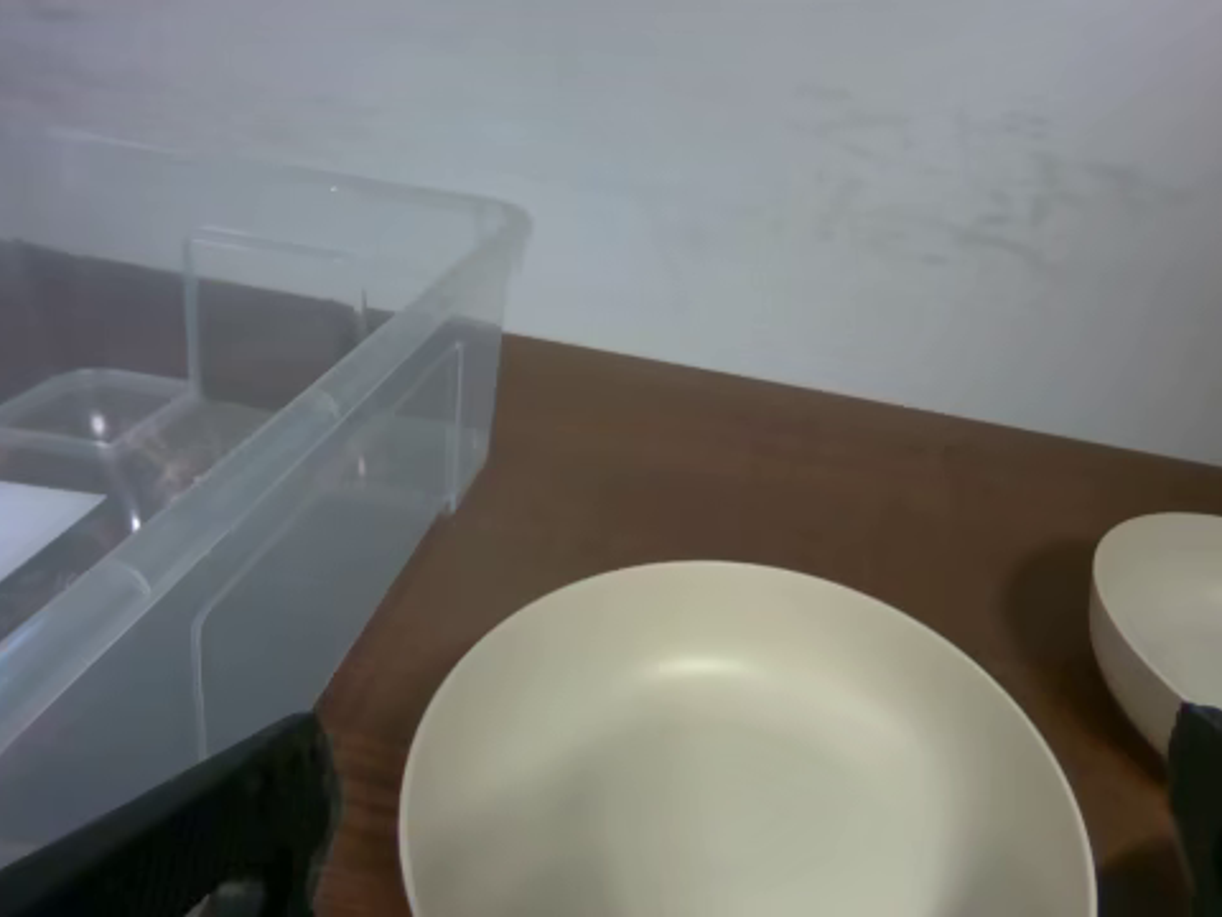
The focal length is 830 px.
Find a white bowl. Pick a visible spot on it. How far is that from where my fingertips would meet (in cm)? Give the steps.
Where the fingertips would meet: pixel (731, 759), depth ≈ 9.5 cm
White bowl: pixel (716, 747), depth ≈ 30.7 cm
Forward = object depth - fingertip depth = 30.7 - 9.5 = 21.2 cm
Right of the fingertips ≈ -0.6 cm
Down from the fingertips ≈ 7.4 cm
Distance = √(forward² + right² + down²) = √(21.2² + (-0.6)² + 7.4²) = 22.5 cm
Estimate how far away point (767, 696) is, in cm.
32.6
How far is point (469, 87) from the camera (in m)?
0.558
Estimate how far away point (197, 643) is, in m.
0.205
